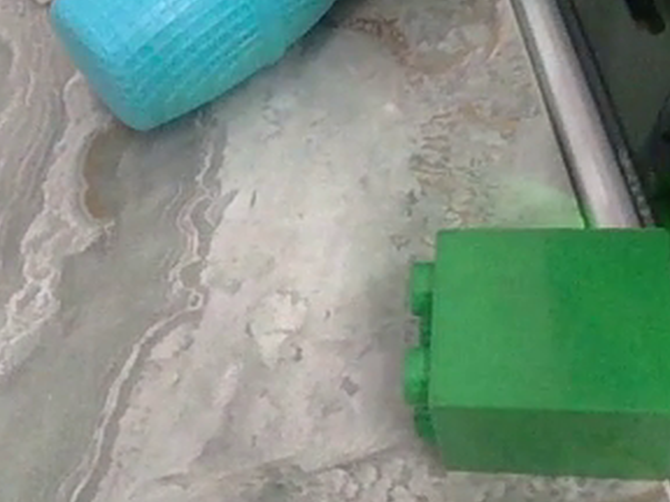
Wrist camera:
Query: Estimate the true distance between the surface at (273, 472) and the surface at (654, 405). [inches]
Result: 2.8 inches.
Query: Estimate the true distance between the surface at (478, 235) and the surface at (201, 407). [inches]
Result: 2.6 inches.
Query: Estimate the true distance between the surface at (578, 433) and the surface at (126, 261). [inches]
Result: 4.1 inches.
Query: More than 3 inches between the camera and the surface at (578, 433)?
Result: Yes.
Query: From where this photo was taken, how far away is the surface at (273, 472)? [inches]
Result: 6.9 inches.
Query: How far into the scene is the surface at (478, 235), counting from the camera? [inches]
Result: 6.2 inches.
